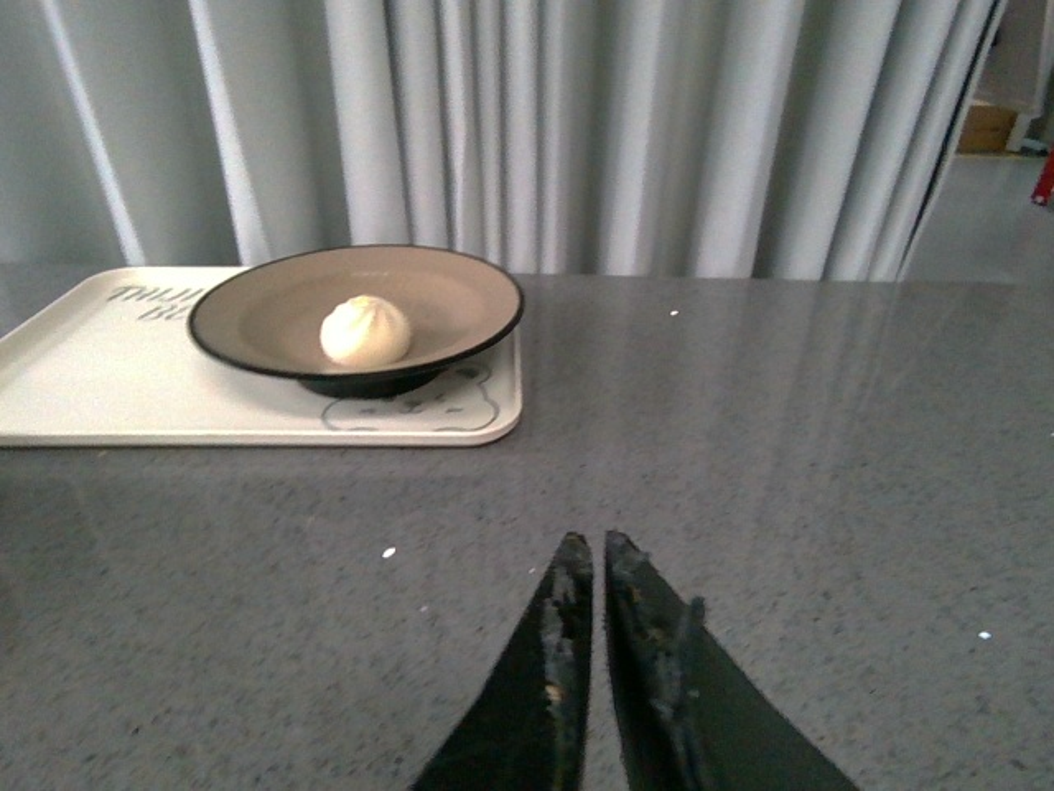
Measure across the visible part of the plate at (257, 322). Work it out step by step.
Physical size ≈ 21.7 cm
Edges: (188, 321), (517, 321)
Size in the image = 517 - 188 = 329 px
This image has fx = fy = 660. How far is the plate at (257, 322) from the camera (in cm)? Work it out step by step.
Distance from the camera = focal length * physical size / size in the image = 660 * 21.7 / 329 = 43.5 cm
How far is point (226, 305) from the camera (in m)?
0.465
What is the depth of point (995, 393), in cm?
47.5
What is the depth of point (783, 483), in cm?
38.1
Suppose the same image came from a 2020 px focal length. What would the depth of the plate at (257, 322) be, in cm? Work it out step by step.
Distance from the camera = focal length * physical size / size in the image = 2020 * 21.7 / 329 = 133.2 cm
